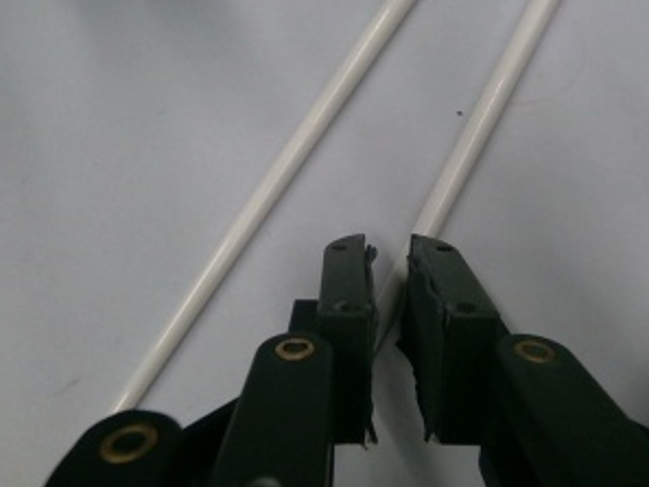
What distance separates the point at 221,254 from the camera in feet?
0.389

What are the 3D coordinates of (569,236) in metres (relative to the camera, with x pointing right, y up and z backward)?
(0.059, 0.002, -0.113)

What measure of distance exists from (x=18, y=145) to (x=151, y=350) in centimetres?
7.1

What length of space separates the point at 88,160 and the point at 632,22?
15.4 centimetres

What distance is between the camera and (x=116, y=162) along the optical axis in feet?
0.421

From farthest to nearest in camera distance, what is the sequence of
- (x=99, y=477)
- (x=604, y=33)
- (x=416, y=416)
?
(x=604, y=33) → (x=416, y=416) → (x=99, y=477)

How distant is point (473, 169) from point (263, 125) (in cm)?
5.6

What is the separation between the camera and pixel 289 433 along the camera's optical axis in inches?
1.93

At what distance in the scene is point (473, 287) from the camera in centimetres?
7.4

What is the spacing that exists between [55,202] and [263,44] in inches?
2.79

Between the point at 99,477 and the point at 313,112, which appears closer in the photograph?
the point at 99,477

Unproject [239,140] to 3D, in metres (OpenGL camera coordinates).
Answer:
(-0.023, 0.027, -0.127)

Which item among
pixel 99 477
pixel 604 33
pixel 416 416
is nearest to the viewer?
pixel 99 477

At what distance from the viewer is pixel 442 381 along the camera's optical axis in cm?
6.8

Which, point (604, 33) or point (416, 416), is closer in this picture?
point (416, 416)

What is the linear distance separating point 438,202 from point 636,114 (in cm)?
5.8

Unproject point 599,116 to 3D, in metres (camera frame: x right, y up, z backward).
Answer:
(0.072, 0.033, -0.121)

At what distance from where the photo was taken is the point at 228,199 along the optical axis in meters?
0.123

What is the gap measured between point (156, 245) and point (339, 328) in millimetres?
70

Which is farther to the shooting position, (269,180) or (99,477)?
(269,180)

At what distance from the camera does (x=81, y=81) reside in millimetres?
136

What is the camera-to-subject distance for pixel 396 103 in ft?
0.415

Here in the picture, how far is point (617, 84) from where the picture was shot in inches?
4.84
